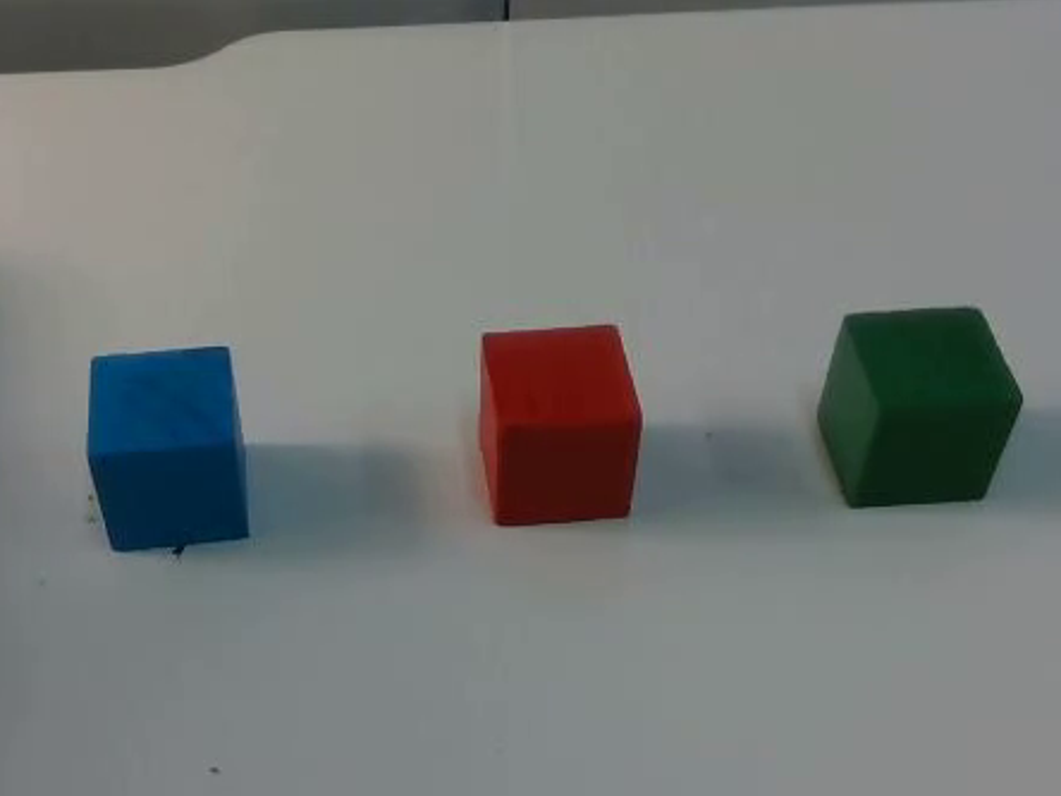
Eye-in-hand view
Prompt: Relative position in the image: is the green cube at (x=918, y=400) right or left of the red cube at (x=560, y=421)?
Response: Right

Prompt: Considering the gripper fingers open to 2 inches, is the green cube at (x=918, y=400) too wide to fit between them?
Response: Yes

